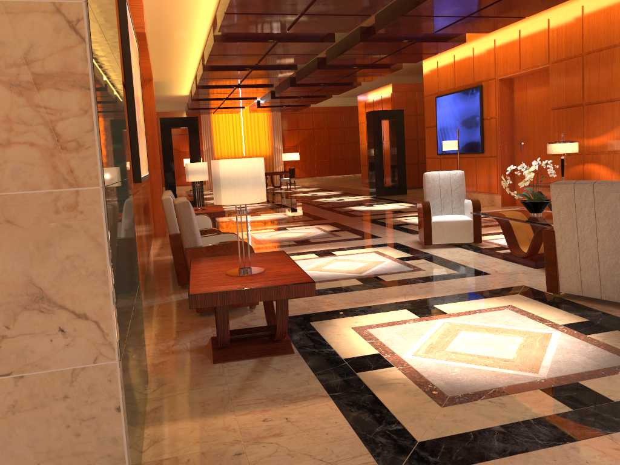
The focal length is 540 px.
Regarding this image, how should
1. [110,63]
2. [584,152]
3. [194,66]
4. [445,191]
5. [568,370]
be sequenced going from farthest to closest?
[194,66], [584,152], [445,191], [568,370], [110,63]

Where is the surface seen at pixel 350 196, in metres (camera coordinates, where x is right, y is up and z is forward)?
(1.23, 0.45, 16.42)

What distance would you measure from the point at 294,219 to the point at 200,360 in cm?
769

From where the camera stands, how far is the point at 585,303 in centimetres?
419

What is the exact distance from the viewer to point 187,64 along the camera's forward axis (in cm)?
1581

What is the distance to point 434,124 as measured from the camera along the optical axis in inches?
537

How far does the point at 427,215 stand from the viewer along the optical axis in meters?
6.88

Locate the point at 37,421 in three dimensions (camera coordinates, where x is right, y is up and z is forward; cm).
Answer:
(-91, -70, 179)

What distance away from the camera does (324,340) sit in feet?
12.1

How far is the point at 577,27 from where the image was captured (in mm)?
8749

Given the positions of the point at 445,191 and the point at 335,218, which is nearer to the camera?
the point at 445,191

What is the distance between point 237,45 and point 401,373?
7.63 m

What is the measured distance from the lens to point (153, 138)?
932 centimetres

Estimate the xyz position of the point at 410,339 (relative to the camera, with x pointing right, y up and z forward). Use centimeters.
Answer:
(67, -86, 361)

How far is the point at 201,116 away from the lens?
25.3m

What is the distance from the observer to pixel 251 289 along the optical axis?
3042 mm

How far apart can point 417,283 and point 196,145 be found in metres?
10.2

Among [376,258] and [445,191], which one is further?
[445,191]

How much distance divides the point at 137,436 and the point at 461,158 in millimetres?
11375

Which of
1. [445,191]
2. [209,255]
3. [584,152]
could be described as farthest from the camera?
[584,152]

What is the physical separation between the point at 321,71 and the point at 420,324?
32.2ft

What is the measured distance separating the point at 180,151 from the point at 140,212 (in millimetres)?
21276

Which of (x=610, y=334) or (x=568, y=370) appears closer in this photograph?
(x=568, y=370)
